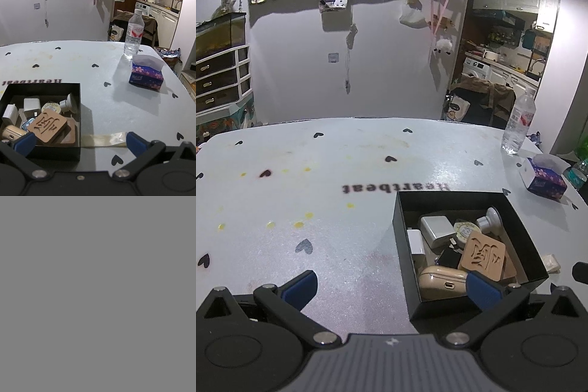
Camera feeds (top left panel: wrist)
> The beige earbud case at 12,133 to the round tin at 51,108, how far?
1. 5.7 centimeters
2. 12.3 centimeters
2.
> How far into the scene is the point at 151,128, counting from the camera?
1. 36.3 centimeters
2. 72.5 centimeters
1.
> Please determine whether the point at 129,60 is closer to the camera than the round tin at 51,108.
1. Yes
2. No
2.
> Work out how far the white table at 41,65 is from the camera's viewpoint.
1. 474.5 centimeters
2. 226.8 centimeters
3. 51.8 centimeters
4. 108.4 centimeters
3.
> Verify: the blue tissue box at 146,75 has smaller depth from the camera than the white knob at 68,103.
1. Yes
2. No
2.
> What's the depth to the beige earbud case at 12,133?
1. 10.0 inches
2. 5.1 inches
1.
